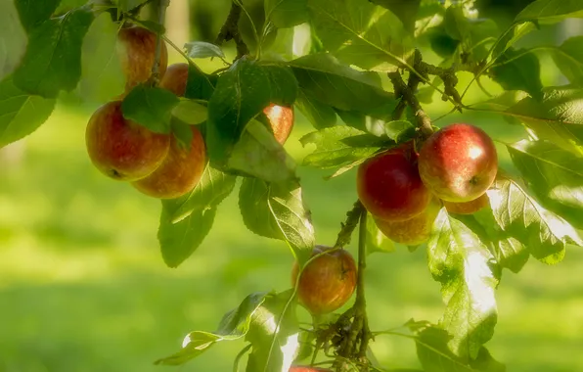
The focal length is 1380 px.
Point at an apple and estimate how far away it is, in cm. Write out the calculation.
Position in the image: (123, 145)
Endpoints: (88, 122), (157, 166)
Span in the image = √((157 - 88)² + (166 - 122)²) = 82 px
Actual span ≈ 6.4 cm
Depth = focal length · actual span / span in the image = 1380 · 6.4 / 82 = 107.7 cm
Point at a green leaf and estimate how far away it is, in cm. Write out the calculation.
Position in the image: (463, 284)
Endpoints: (443, 208), (476, 354)
Span in the image = √((476 - 443)² + (354 - 208)²) = 150 px
Actual span ≈ 12.6 cm
Depth = focal length · actual span / span in the image = 1380 · 12.6 / 150 = 115.9 cm
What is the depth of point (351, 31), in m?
1.115
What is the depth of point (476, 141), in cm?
112.6
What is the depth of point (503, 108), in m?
1.181
